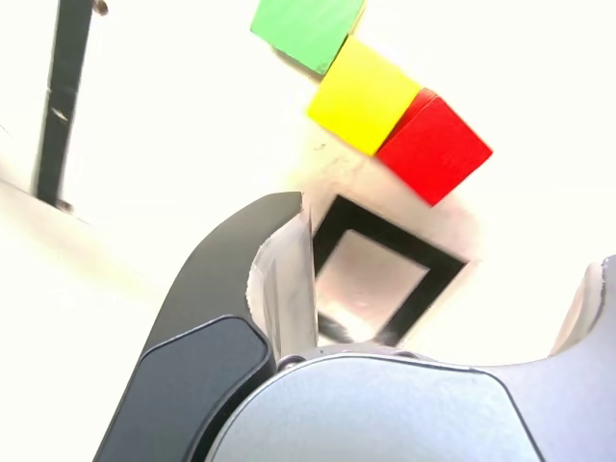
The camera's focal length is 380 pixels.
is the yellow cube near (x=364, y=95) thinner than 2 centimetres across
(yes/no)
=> No
